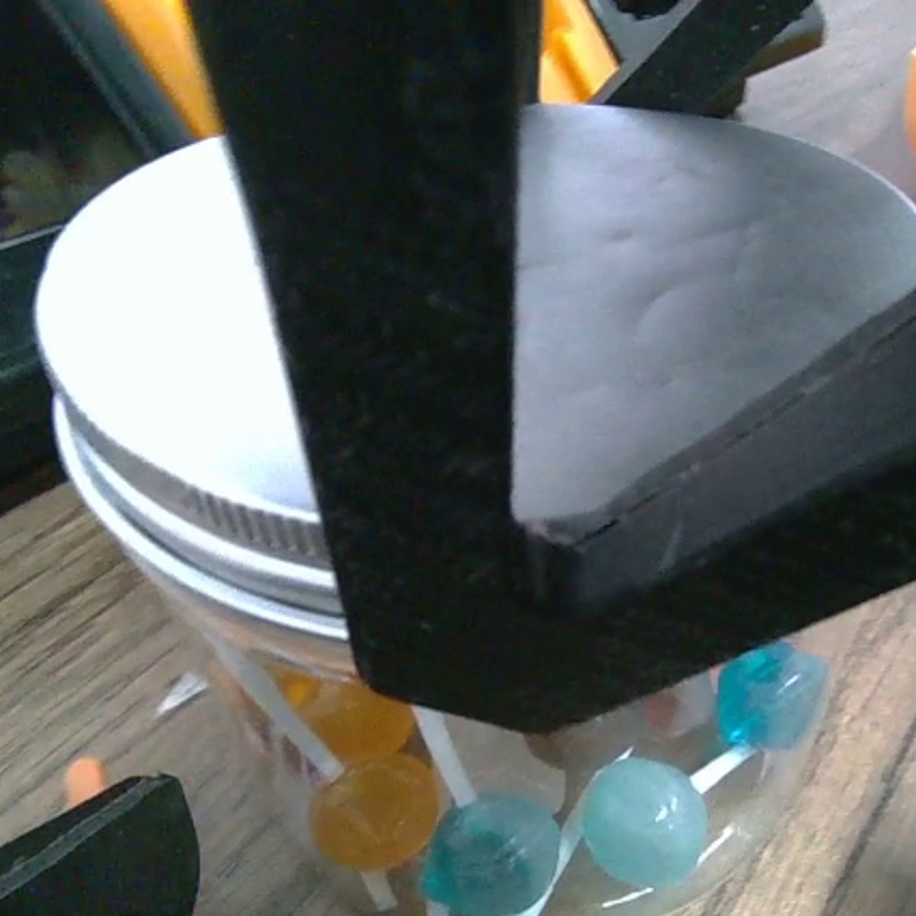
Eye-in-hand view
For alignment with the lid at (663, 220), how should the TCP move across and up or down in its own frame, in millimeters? right by 8 millimeters, then up by 64 millimeters
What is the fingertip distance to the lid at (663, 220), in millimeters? approx. 66 millimeters
